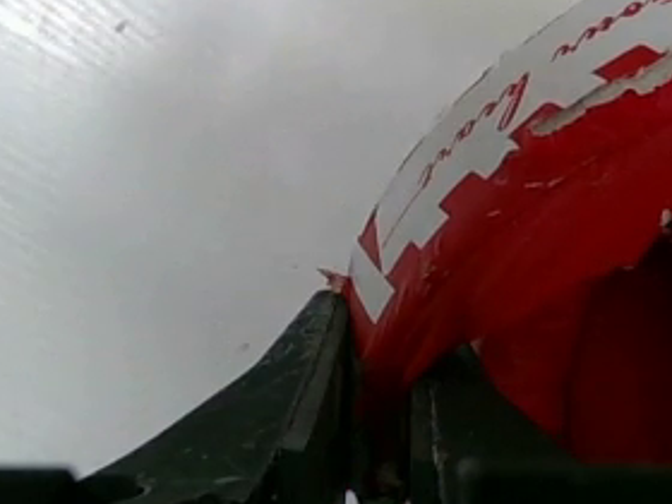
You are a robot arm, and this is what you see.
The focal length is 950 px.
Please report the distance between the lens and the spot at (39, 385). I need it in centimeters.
32.6 centimeters
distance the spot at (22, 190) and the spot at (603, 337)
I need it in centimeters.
23.5 centimeters
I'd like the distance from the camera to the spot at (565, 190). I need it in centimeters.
10.0 centimeters
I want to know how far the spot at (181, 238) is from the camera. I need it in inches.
12.8 inches
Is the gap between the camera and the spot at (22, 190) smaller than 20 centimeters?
No
